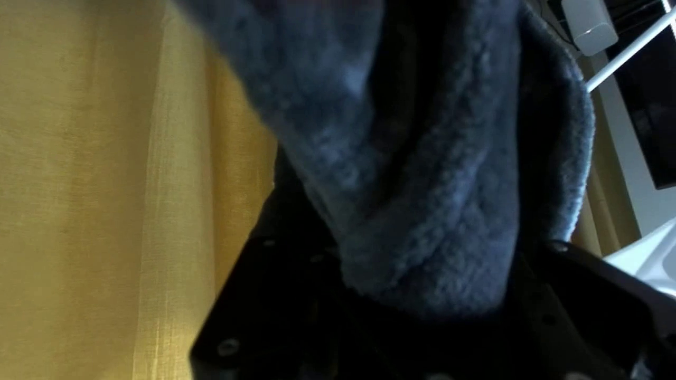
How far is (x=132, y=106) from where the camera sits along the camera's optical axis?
0.730m

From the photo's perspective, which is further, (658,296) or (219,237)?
(219,237)

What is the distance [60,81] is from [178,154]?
25.7cm

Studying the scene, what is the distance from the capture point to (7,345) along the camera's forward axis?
582 mm

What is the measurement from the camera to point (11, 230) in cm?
62.3

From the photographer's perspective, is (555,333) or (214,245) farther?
(214,245)

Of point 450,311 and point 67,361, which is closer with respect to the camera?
point 450,311

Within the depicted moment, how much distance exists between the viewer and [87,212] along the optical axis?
26.40 inches

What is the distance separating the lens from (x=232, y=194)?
0.795 m

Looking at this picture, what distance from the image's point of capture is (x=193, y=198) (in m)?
0.709

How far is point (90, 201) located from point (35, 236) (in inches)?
3.73

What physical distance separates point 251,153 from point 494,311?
2.621 ft

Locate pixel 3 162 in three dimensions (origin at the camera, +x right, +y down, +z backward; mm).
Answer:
(-559, -49, -644)

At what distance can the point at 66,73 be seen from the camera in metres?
0.722

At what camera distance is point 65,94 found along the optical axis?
2.329ft

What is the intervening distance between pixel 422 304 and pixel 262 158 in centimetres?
79.8

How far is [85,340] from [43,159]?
1.036 ft

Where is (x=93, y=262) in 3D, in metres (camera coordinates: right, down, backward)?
(-0.413, 0.118, -0.647)

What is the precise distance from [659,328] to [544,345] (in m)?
0.039

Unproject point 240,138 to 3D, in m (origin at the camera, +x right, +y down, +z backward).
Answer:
(-0.218, -0.118, -0.844)

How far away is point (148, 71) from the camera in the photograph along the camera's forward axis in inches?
29.25
